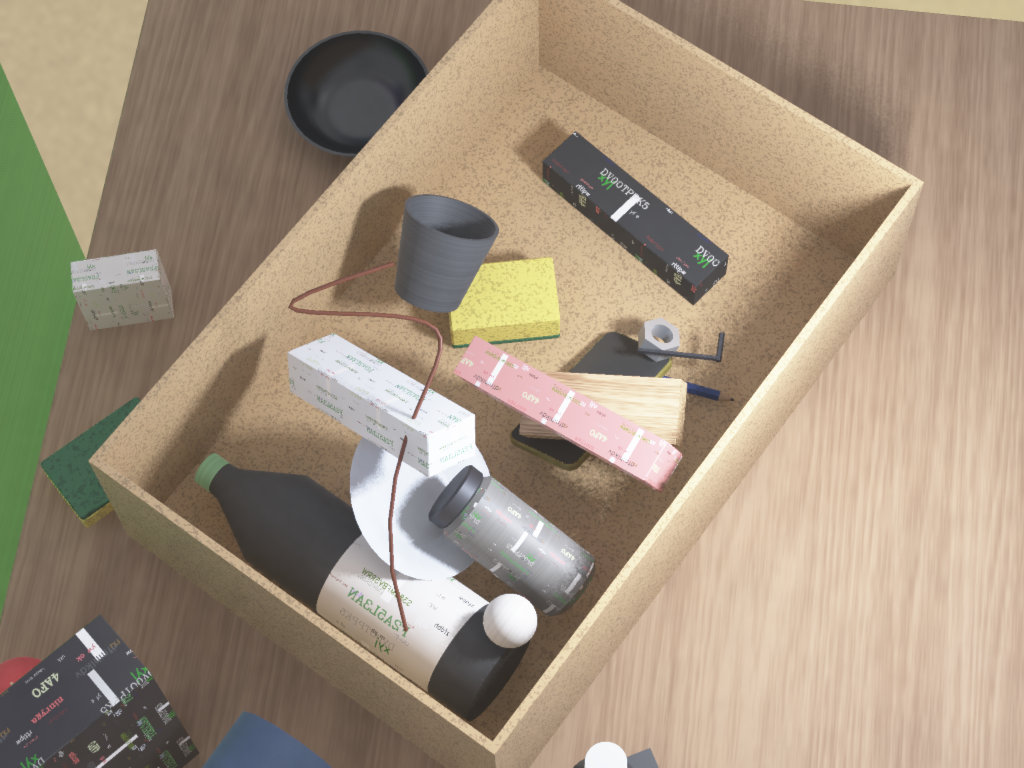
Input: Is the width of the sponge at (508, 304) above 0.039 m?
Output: yes
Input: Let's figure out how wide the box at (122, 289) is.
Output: about 0.08 m
